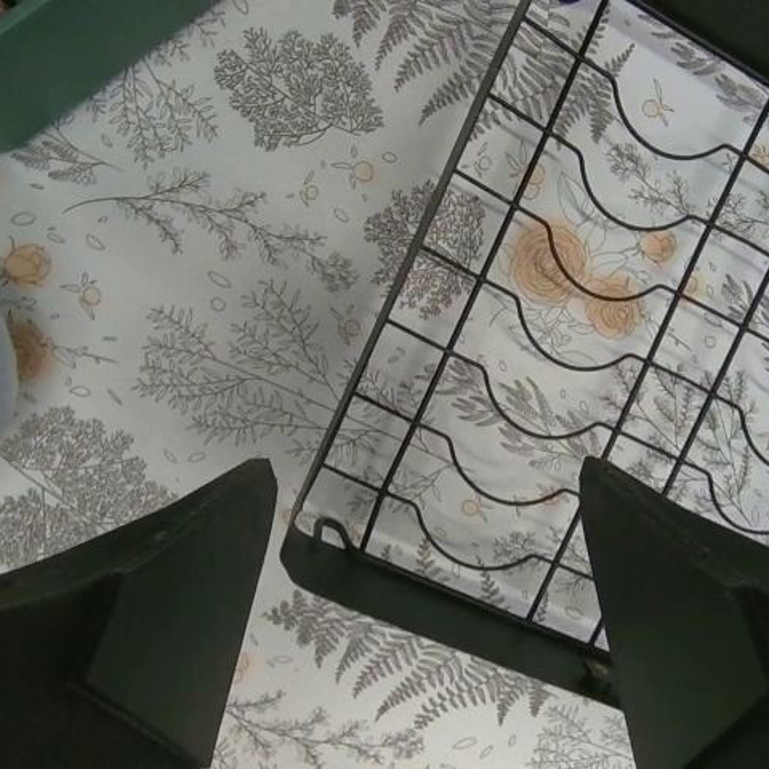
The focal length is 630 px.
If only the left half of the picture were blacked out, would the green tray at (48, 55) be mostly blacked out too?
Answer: yes
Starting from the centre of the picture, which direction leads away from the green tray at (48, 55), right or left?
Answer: right
